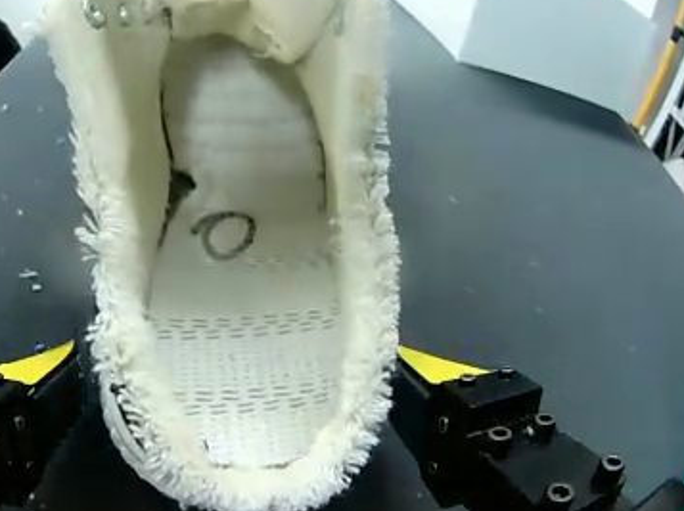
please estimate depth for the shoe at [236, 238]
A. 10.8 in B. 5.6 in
B
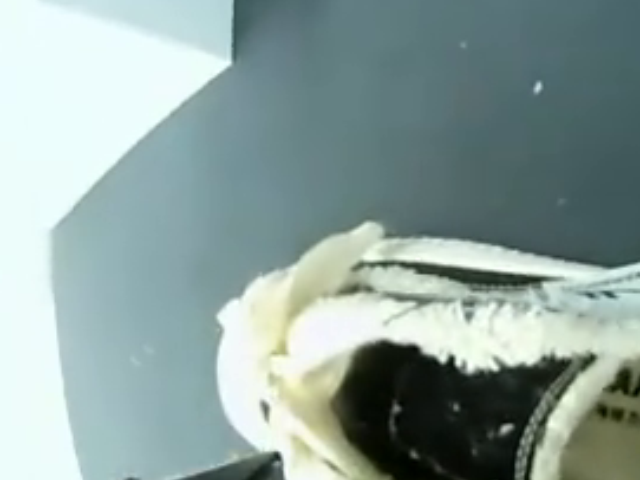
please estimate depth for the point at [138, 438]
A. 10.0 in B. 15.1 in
B
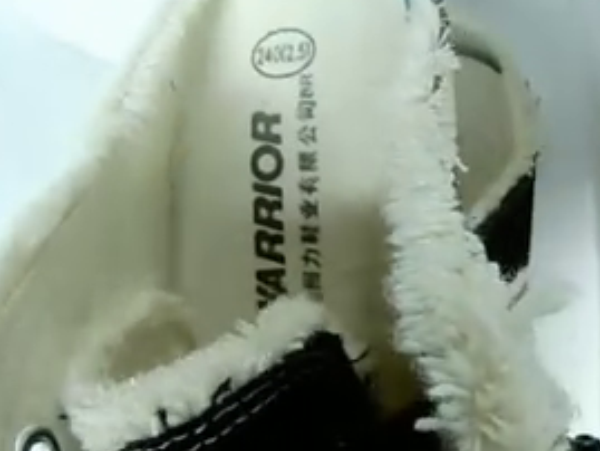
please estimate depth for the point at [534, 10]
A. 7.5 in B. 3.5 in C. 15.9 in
A
